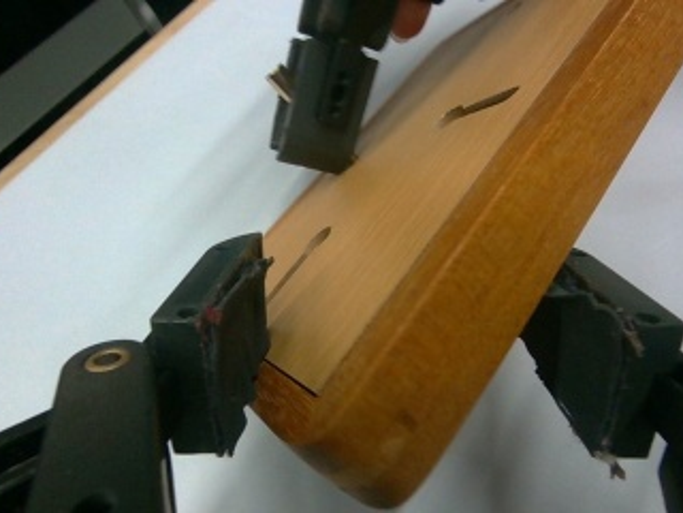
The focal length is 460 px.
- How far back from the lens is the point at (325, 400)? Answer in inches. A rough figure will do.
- 3 inches
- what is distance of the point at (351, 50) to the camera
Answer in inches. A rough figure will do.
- 5 inches
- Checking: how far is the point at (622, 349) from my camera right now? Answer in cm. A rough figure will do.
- 7 centimeters
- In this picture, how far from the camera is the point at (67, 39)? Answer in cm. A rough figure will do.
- 143 centimeters
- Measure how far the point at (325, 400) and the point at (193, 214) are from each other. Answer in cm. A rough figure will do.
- 18 centimeters
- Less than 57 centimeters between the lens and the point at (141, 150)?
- yes
